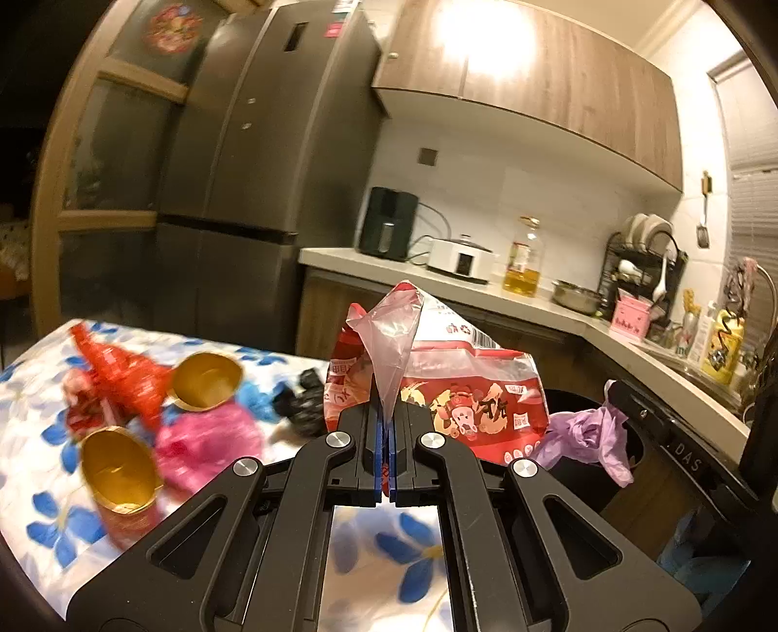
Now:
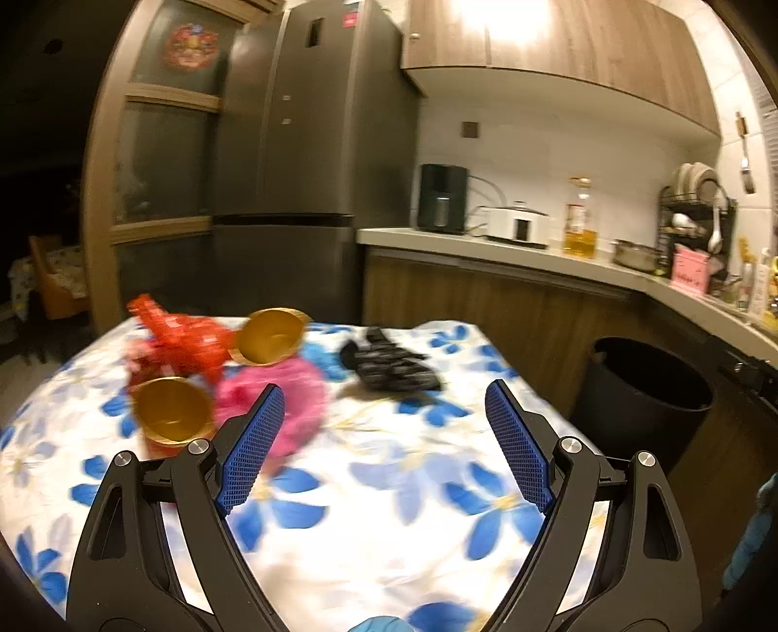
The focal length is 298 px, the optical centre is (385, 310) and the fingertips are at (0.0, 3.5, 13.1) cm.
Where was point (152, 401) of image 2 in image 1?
[96, 452]
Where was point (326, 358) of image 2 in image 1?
[260, 398]
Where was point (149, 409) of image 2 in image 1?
[93, 460]
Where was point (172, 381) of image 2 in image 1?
[114, 433]
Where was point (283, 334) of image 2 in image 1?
[217, 369]
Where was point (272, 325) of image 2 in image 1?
[207, 363]
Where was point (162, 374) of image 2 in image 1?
[102, 413]
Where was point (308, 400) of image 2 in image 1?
[244, 450]
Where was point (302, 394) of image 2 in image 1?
[239, 444]
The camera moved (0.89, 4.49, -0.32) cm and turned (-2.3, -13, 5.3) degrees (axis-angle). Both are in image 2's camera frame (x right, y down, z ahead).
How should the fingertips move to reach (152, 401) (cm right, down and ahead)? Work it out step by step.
Same point in image 1: (96, 452)
Lens distortion: too large to triangulate
Estimated depth ≈ 16.3 cm
Right of the camera ≈ -17.5 cm
Down from the camera ≈ 6.9 cm
From the fingertips = (right, down, depth) - fingertips = (-17.5, 6.9, 16.3) - (0.0, 3.5, 13.1) = (-17.5, 3.4, 3.2) cm
Would closing now pinch that exact spot? no
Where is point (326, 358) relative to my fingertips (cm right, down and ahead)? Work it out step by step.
Same point in image 1: (260, 398)
Lens distortion: too large to triangulate
Estimated depth ≈ 37.2 cm
Right of the camera ≈ -7.6 cm
Down from the camera ≈ 6.1 cm
From the fingertips = (right, down, depth) - fingertips = (-7.6, 6.1, 37.2) - (0.0, 3.5, 13.1) = (-7.6, 2.6, 24.1) cm
Would closing now pinch that exact spot? no
